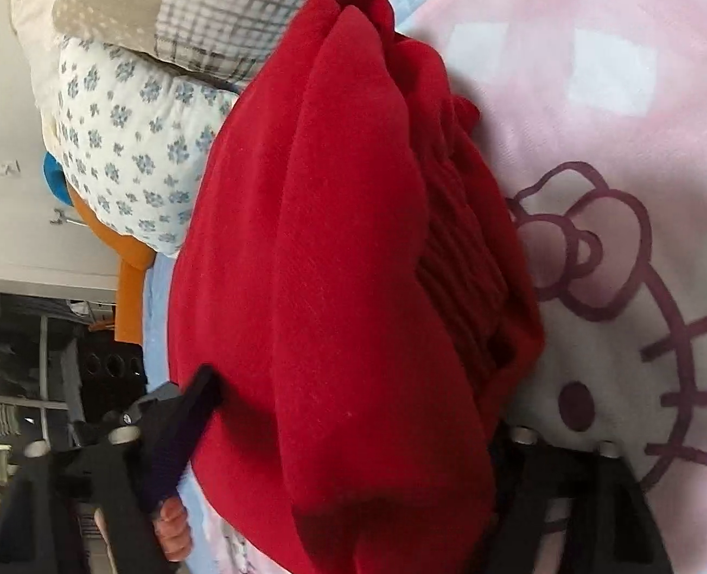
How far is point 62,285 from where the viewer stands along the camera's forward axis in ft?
3.451

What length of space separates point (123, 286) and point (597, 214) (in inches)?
51.89

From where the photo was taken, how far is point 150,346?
3.141 feet

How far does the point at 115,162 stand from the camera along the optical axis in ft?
1.279

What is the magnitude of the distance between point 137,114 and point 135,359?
0.336 m

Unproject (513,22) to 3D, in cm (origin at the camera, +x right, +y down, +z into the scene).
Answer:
(7.6, -11.9, 10.4)

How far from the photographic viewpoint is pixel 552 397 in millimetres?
87

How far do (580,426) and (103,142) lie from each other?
0.590 metres

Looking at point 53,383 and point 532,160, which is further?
point 53,383

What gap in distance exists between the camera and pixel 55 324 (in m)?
2.025

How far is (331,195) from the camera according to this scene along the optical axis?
73mm

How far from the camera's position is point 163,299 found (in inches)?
31.25

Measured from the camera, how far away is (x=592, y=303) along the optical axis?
3.19 inches

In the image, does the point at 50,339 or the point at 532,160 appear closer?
the point at 532,160

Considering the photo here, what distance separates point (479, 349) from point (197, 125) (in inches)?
17.27

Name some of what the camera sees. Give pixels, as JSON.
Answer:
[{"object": "pink checked blanket", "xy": [624, 26]}]

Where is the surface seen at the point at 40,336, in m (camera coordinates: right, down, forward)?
(-2.614, 0.440, 1.872)

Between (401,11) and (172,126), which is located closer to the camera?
(401,11)
